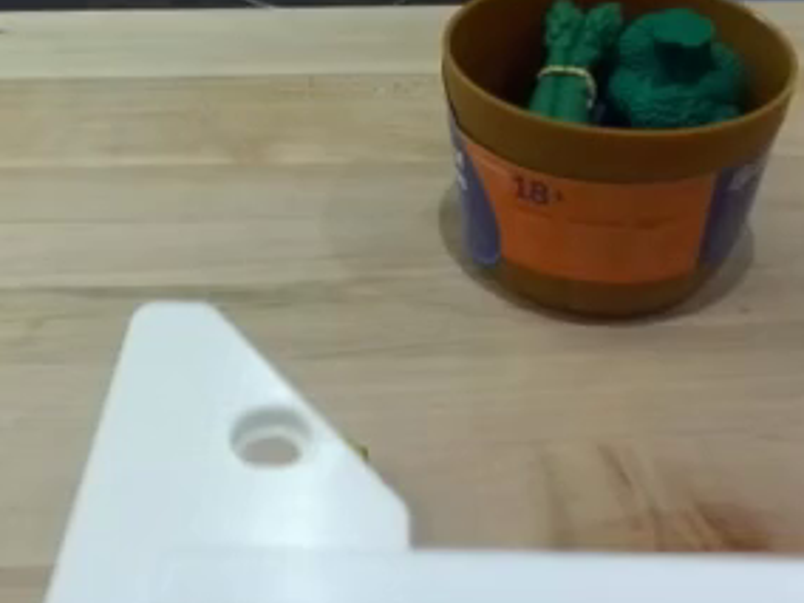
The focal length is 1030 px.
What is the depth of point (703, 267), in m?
0.415
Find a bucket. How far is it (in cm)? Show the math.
Pixel: (604, 208)
Opposite edges: (454, 144), (768, 144)
Size in pixels = 768 − 454 = 314 px
Physical size ≈ 11.7 cm
Distance from the camera = focal length × physical size / size in pixels = 1030 × 11.7 / 314 = 38.4 cm
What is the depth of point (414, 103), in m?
0.570
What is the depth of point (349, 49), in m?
0.620
